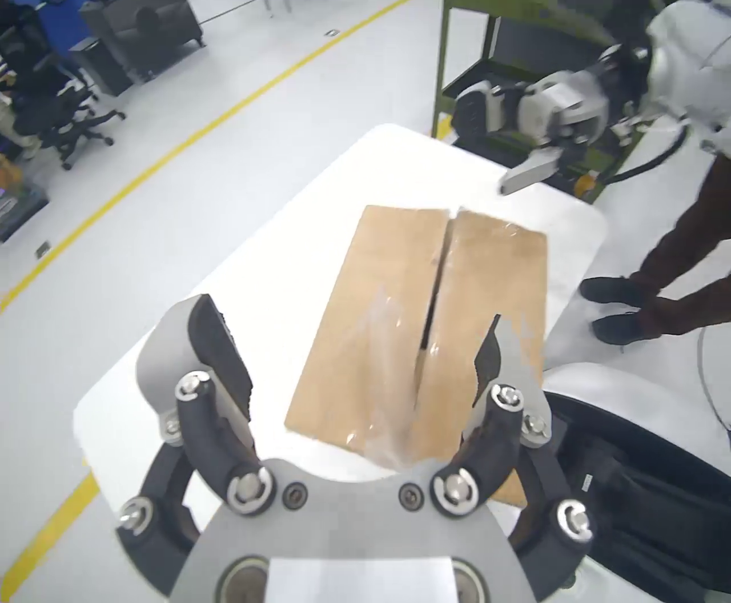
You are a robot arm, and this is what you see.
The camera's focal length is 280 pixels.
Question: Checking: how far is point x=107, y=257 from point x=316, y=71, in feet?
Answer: 6.8 ft.

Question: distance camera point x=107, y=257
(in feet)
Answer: 5.1 ft.

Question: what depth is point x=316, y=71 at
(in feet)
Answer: 7.0 ft.

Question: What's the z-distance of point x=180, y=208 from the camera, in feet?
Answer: 5.3 ft.

